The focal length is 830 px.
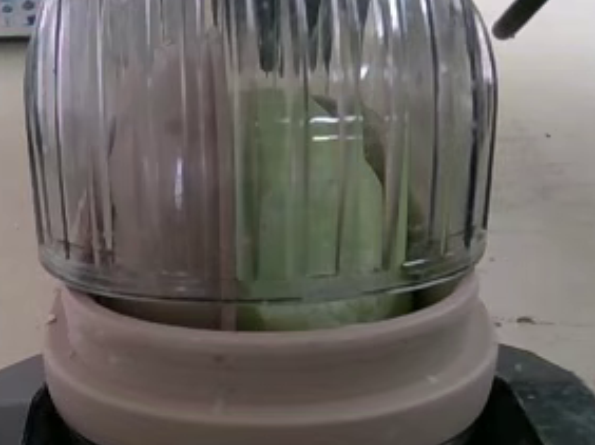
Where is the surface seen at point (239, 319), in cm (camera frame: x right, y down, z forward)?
(-0.5, 0.8, 6.4)

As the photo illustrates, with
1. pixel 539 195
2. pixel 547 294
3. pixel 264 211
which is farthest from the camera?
pixel 539 195

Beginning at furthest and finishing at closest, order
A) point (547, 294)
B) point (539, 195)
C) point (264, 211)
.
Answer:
point (539, 195) → point (547, 294) → point (264, 211)

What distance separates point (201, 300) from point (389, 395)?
0.02m

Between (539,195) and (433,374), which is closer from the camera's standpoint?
(433,374)

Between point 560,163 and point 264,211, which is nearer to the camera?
point 264,211

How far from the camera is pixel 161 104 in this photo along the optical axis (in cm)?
6.4

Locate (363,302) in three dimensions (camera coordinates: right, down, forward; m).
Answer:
(0.005, 0.006, 0.067)

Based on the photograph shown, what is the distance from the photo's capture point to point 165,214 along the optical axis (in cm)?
6.4

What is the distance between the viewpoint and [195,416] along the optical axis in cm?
6.3

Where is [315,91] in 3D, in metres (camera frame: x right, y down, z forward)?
(0.001, -0.010, 0.065)

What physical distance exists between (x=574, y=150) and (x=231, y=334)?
0.25 metres

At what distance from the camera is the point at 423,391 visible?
6.9cm

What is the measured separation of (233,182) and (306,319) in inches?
0.48

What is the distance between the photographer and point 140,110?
65 mm

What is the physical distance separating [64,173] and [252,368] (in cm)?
2.3

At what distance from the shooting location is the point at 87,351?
0.224ft

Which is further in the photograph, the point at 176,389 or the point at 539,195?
the point at 539,195

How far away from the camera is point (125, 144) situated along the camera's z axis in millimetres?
65

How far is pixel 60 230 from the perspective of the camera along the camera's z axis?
69 millimetres

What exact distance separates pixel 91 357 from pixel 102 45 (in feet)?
0.09

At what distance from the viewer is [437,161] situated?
70 mm
